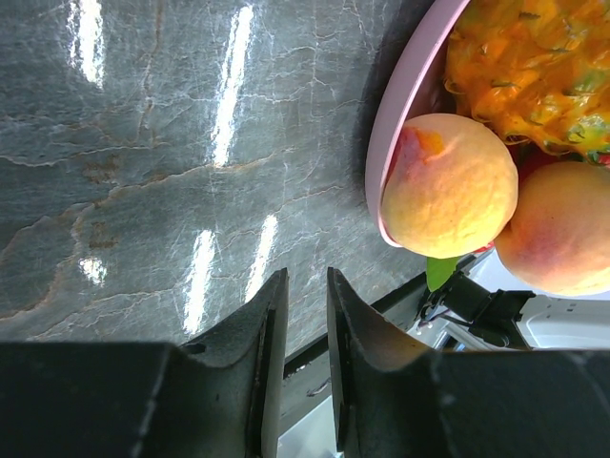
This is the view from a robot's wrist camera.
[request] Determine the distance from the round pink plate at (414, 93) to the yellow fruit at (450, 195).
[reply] 54 millimeters
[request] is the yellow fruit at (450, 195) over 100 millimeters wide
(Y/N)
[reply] N
